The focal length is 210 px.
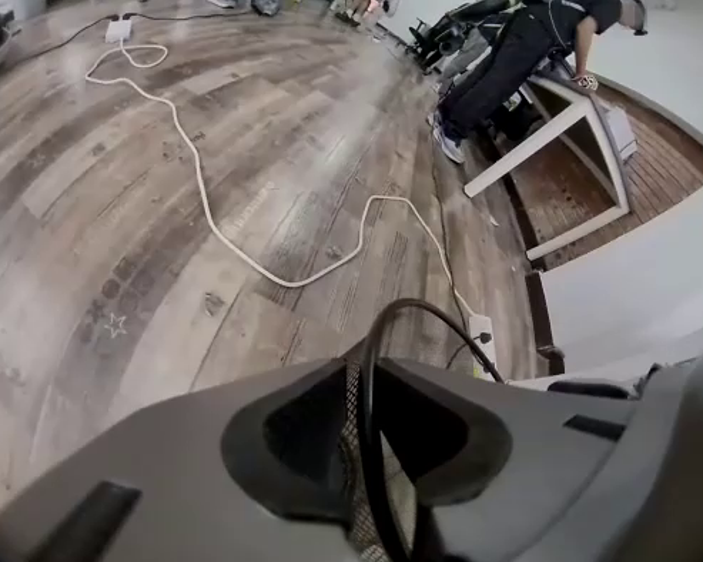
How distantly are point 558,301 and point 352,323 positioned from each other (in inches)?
43.18

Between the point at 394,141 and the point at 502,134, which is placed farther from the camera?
the point at 502,134

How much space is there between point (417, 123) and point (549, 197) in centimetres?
117.8

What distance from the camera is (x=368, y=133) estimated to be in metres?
0.707

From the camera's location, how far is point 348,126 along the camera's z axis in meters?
0.660

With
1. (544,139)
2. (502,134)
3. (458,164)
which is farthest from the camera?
(502,134)

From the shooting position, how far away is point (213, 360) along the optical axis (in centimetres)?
28.7

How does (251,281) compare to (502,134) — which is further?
(502,134)

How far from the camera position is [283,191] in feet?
1.433

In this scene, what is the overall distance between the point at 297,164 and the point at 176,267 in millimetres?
362

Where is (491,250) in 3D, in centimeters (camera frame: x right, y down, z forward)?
(66.0, -13.0, 89.9)

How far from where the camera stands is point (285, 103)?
53.6cm

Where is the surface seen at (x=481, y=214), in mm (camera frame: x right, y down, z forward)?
(692, -339, 998)

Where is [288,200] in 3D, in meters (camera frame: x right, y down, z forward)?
(-0.138, -0.173, 0.438)

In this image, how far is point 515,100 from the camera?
4.119ft

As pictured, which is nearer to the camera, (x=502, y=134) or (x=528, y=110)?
(x=528, y=110)

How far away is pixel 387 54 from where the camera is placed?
5.421 feet

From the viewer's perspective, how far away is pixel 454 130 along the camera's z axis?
0.962 metres

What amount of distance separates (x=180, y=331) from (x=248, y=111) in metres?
0.565

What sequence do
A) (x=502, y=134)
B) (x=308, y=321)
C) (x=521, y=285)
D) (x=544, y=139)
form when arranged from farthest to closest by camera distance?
(x=502, y=134), (x=521, y=285), (x=544, y=139), (x=308, y=321)

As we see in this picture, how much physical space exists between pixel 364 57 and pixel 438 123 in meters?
0.896

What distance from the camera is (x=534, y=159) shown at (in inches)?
55.28

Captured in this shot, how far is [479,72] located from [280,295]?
1508 millimetres
